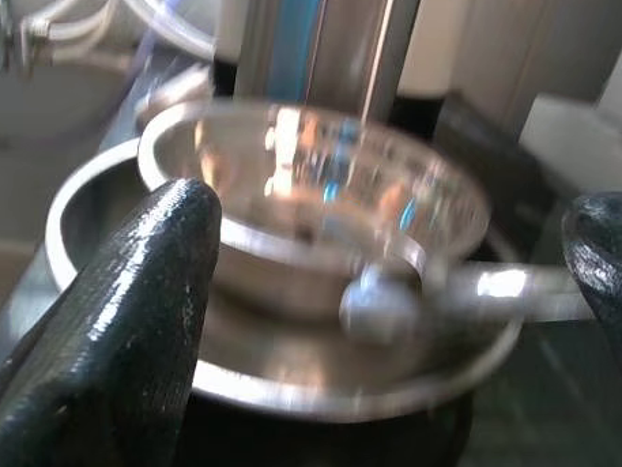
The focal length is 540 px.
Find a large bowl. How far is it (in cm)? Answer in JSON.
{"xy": [327, 194], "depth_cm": 26.5}
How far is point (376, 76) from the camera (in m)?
0.348
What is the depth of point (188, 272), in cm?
7.8
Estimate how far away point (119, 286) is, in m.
0.066
